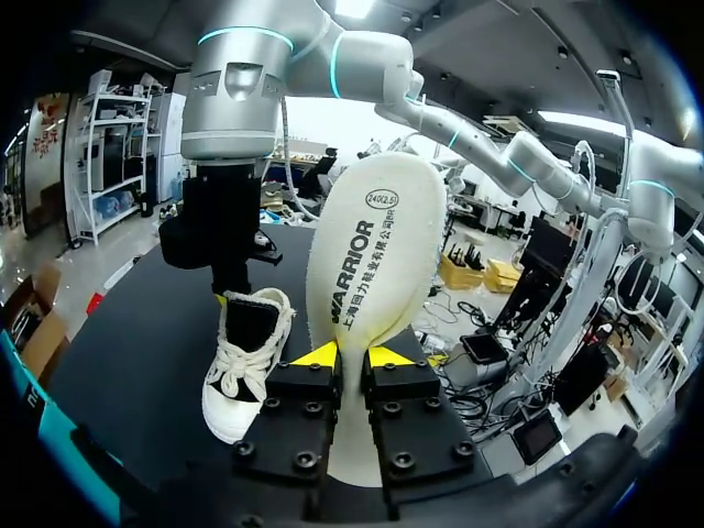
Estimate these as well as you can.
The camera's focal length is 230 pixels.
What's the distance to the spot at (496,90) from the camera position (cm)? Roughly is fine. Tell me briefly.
Somewhere near 301 centimetres.
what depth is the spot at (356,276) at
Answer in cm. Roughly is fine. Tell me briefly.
11 centimetres, roughly.
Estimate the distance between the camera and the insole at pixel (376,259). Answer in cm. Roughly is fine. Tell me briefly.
11 centimetres, roughly.
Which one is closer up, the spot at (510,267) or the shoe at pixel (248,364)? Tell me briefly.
The shoe at pixel (248,364), it seems.
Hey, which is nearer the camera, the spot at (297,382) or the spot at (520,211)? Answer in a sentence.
That would be the spot at (297,382).
